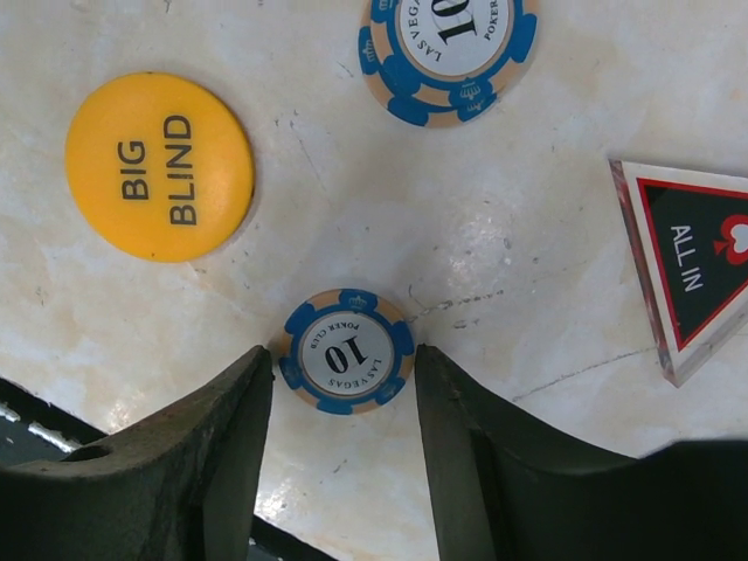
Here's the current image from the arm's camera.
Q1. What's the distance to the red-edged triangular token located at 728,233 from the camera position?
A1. 0.139 meters

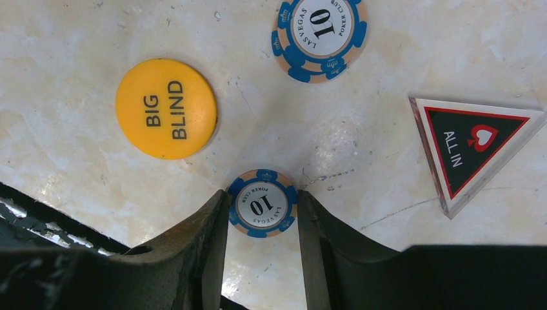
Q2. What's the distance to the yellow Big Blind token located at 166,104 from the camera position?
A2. 0.134 meters

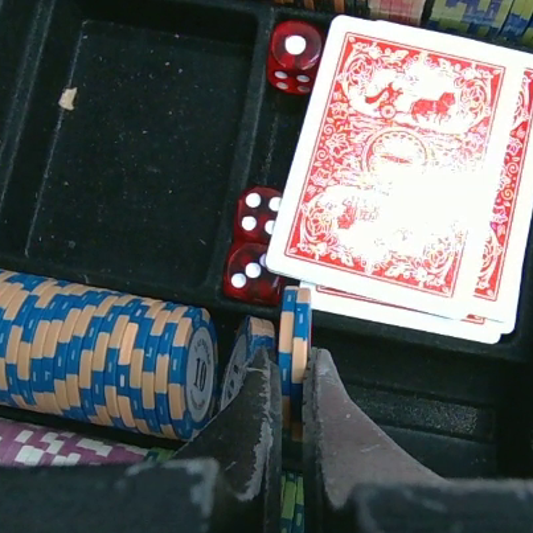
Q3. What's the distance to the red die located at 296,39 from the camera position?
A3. 0.186 meters

